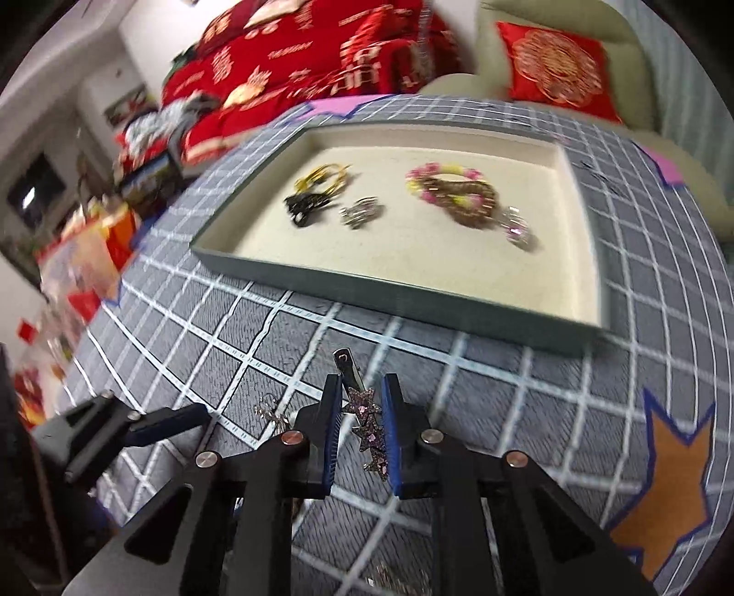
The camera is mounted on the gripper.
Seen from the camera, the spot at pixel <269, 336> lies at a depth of 7 inches.
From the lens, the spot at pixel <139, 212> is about 21 inches away.
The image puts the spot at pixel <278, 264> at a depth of 6 inches.
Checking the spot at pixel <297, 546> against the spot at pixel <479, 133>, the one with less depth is the spot at pixel <297, 546>.
